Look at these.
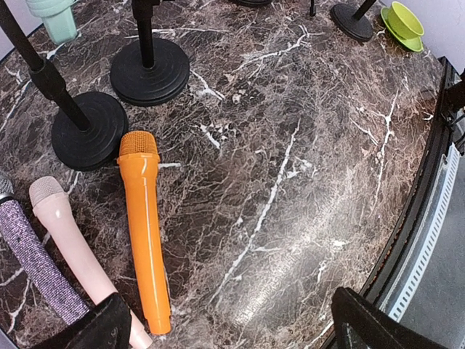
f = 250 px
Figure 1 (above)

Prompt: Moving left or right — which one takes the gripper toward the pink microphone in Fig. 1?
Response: left

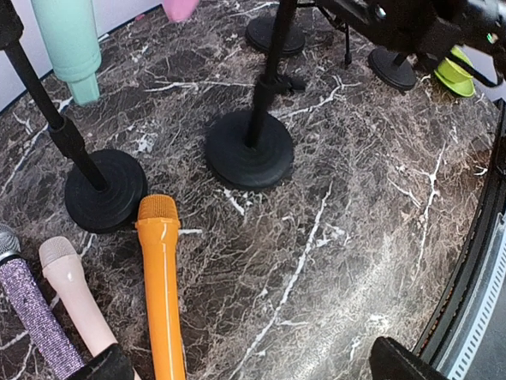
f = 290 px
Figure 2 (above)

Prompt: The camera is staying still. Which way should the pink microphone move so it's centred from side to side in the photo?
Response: right

